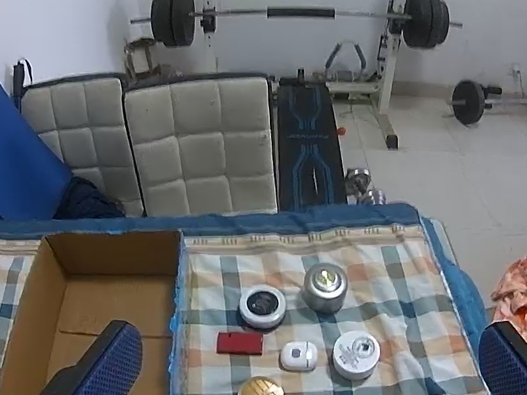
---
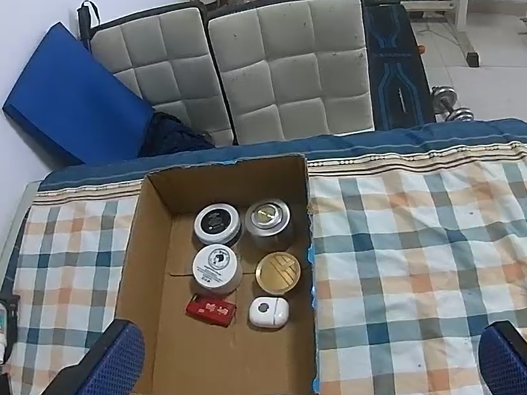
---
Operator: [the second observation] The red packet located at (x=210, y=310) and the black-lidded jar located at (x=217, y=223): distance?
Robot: Straight line: 5.5 inches.
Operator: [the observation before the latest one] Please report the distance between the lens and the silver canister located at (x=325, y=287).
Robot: 24.9 inches from the camera.
